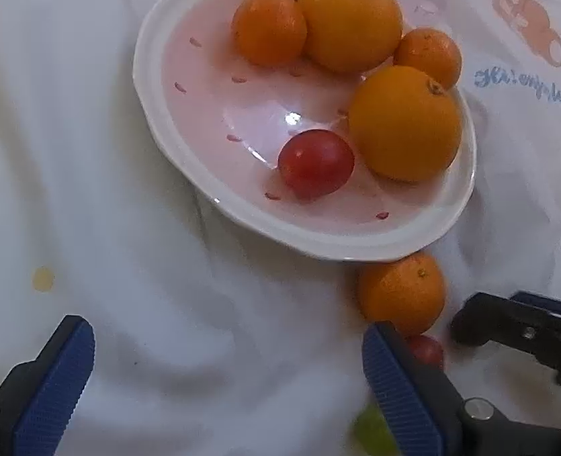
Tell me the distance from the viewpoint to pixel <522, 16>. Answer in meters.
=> 0.311 m.
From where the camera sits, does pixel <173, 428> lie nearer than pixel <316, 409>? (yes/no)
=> Yes.
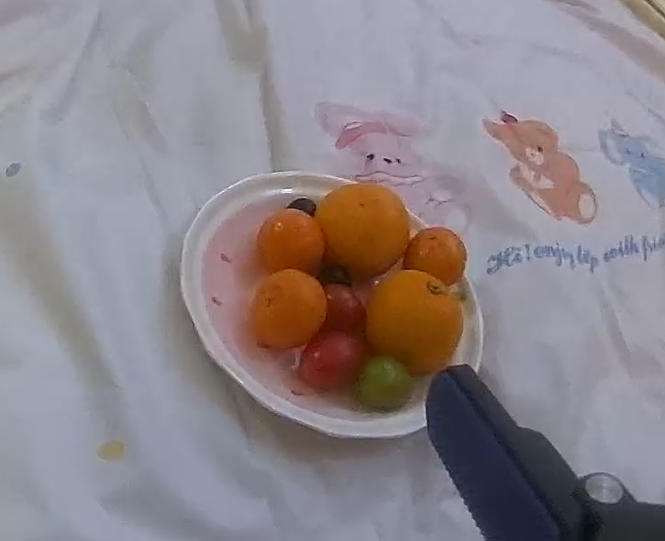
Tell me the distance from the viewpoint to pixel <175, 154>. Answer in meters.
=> 0.383 m.
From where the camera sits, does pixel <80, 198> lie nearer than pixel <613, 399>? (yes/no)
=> Yes.
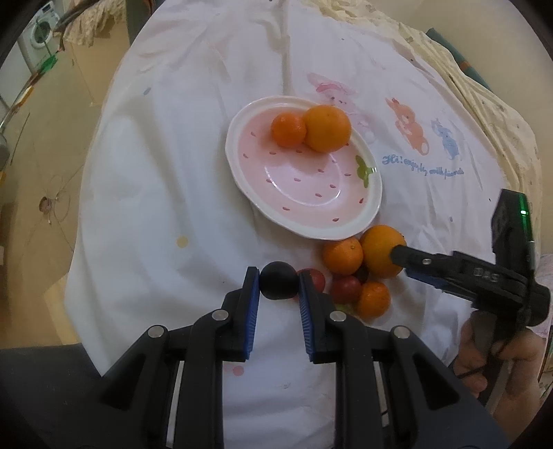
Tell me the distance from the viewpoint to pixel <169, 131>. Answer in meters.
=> 0.182 m.
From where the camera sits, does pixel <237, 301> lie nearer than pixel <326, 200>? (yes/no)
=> Yes.
